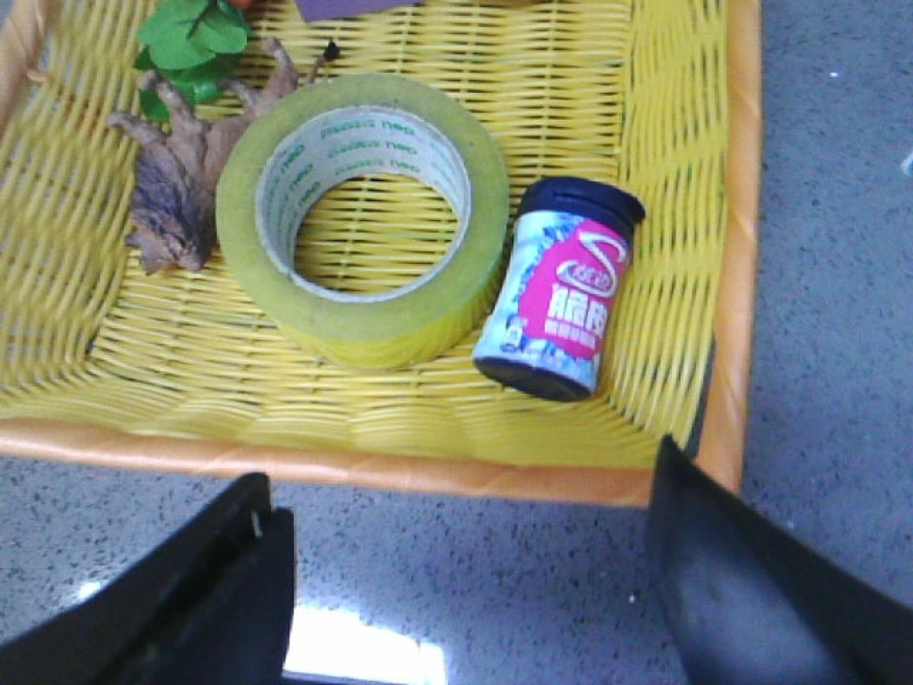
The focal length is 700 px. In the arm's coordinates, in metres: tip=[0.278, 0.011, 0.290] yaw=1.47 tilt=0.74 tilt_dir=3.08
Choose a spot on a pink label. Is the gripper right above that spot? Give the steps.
Pink label: pixel (568, 296)
Going straight down, the gripper lands at: (486, 568)
Gap right in the image ≈ 0.034 m
Gap up in the image ≈ 0.091 m
Image right, in the arm's axes = (cos(yaw), sin(yaw)) = (cos(1.47), sin(1.47)) = (0.101, 0.995)
Image up, in the arm's axes = (-sin(yaw), cos(yaw)) = (-0.995, 0.101)
Move = gap right × image right + gap up × image up = 0.034 × (0.101, 0.995) + 0.091 × (-0.995, 0.101) = (-0.087, 0.043) m
New position = tip + move = (0.278, 0.011) + (-0.087, 0.043) = (0.191, 0.054) m
Distance to move = √((-0.087)² + 0.043²) = 0.097 m
Lined up (within 0.02 m)? 0.097 ≥ 0.02, so no
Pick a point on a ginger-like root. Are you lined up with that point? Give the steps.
Ginger-like root: pixel (179, 163)
Going straight down, the gripper lands at: (486, 568)
Gap right in the image ≈ -0.119 m
Gap up in the image ≈ 0.156 m
Image right, in the arm's axes = (cos(yaw), sin(yaw)) = (cos(1.47), sin(1.47)) = (0.101, 0.995)
Image up, in the arm's axes = (-sin(yaw), cos(yaw)) = (-0.995, 0.101)
Move = gap right × image right + gap up × image up = -0.119 × (0.101, 0.995) + 0.156 × (-0.995, 0.101) = (-0.167, -0.103) m
New position = tip + move = (0.278, 0.011) + (-0.167, -0.103) = (0.111, -0.092) m
Distance to move = √((-0.167)² + (-0.103)²) = 0.196 m
Lined up (within 0.02 m)? 0.196 ≥ 0.02, so no
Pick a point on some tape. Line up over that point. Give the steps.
Tape: pixel (350, 127)
Going straight down, the gripper lands at: (486, 568)
Gap right in the image ≈ -0.049 m
Gap up in the image ≈ 0.169 m
Image right, in the arm's axes = (cos(yaw), sin(yaw)) = (cos(1.47), sin(1.47)) = (0.101, 0.995)
Image up, in the arm's axes = (-sin(yaw), cos(yaw)) = (-0.995, 0.101)
Move = gap right × image right + gap up × image up = -0.049 × (0.101, 0.995) + 0.169 × (-0.995, 0.101) = (-0.173, -0.032) m
New position = tip + move = (0.278, 0.011) + (-0.173, -0.032) = (0.105, -0.021) m
Distance to move = √((-0.173)² + (-0.032)²) = 0.176 m
Lined up to begin with (within 0.02 m)? 0.176 ≥ 0.02, so no
